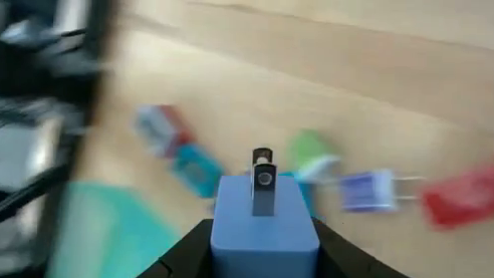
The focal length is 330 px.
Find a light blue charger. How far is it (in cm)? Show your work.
Pixel: (264, 245)
Endpoints: (214, 267), (314, 267)
Apparent span = 314 - 214 = 100 px
Physical span ≈ 2.4 cm
Depth = focal length * physical span / apparent span = 330 * 2.4 / 100 = 7.9 cm
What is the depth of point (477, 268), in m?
0.20
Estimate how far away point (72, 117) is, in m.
0.52
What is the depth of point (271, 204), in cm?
9.0
